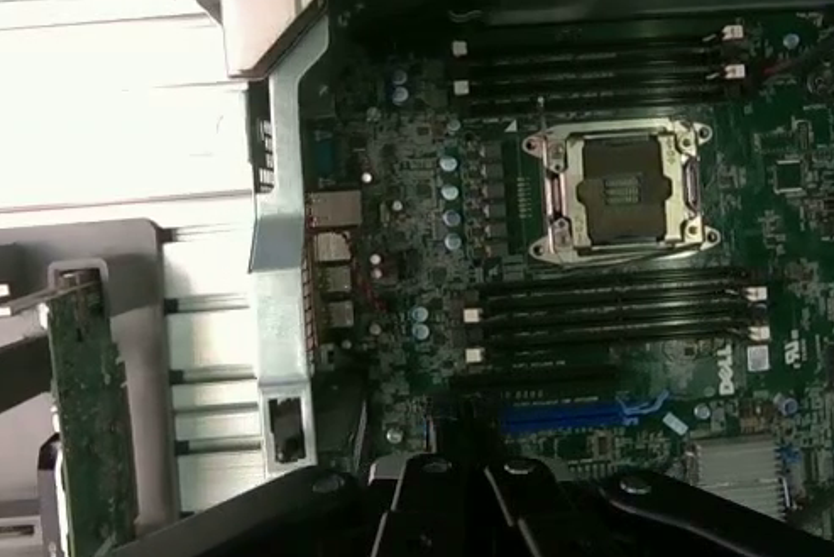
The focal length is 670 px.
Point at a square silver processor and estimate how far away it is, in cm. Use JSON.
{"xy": [620, 178], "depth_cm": 35.4}
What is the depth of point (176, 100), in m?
0.373
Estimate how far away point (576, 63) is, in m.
0.356
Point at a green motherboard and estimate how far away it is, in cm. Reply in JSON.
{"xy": [714, 358], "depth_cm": 35.6}
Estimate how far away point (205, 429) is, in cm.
37.1
